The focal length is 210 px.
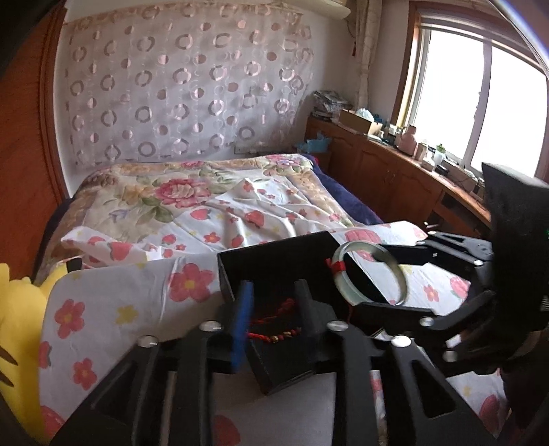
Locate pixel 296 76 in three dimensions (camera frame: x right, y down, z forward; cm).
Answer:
(21.1, -149.5, 159.6)

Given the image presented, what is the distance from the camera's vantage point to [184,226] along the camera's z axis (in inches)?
27.34

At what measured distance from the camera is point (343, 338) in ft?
0.226

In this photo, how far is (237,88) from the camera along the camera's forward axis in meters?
1.513

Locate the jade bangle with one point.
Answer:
(371, 274)

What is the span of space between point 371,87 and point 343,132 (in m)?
0.691

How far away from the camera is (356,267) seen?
0.202 metres

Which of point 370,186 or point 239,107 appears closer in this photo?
point 370,186

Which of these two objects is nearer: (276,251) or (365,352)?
(365,352)

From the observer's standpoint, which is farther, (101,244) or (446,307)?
(101,244)

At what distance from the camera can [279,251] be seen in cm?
21.4

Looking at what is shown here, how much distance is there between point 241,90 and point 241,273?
187.6 cm

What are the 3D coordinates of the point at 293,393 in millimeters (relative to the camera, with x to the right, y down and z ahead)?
(17, 141, 146)

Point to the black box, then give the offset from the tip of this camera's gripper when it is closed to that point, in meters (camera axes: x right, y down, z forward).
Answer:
(275, 254), offset (0.001, -0.014, 0.083)

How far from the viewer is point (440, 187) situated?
974 millimetres

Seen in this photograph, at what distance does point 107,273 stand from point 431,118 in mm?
2210

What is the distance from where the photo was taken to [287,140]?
78.94 inches

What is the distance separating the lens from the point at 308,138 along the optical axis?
2.048 meters

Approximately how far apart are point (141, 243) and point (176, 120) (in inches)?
54.38

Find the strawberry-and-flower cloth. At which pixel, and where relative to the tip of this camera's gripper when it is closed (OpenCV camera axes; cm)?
(113, 309), offset (-17.7, 4.9, 4.1)
